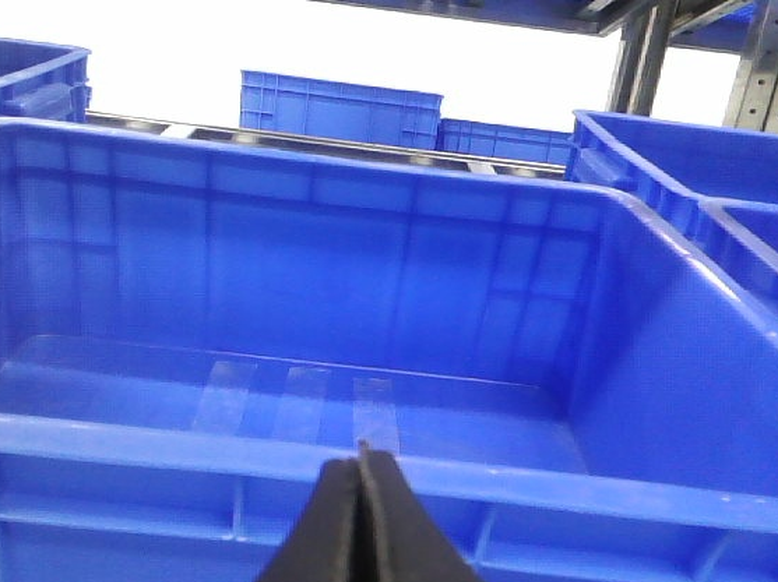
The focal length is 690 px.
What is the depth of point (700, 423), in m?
0.330
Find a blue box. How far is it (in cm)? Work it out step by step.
Location: (299, 105)
Opposite edges: (241, 98), (437, 123)
Span in pixels = sqrt((437 - 241)^2 + (123 - 98)^2) = 198 px
True span ≈ 41.8 cm
Distance = focal length * true span / span in pixels = 690 * 41.8 / 198 = 145.7 cm
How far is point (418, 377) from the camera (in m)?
0.526
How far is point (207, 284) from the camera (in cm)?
49.7
